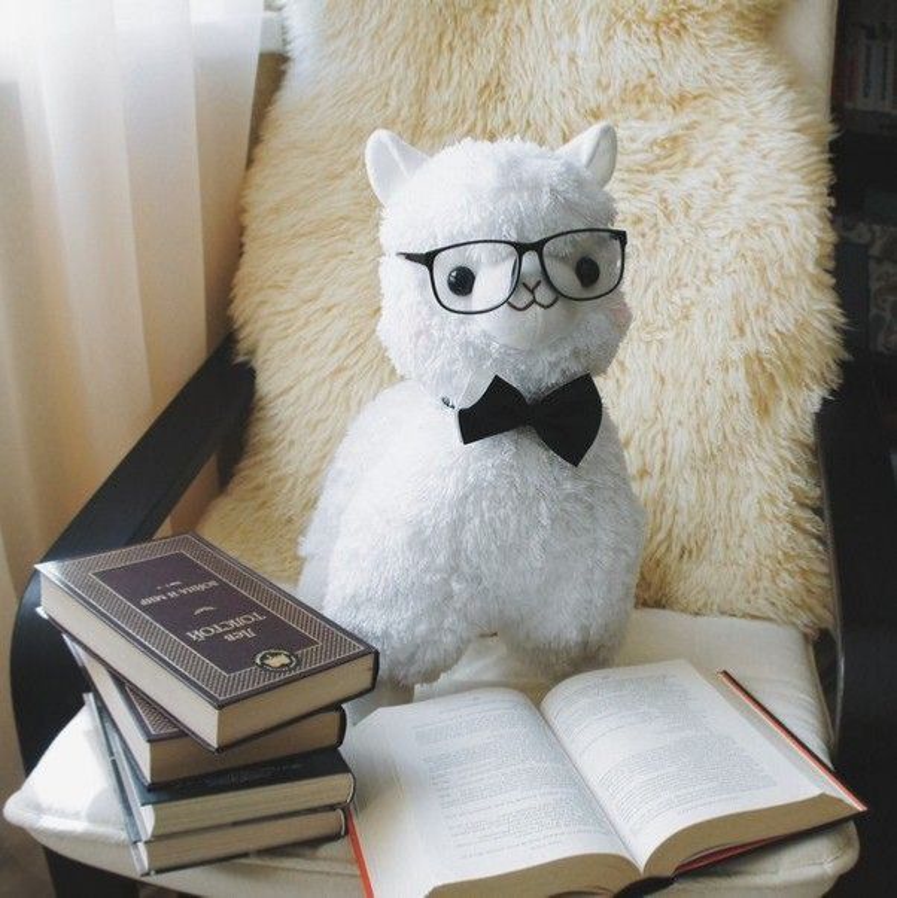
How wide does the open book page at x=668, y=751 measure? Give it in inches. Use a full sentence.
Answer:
The open book page at x=668, y=751 is roughly 4.3 inches across.
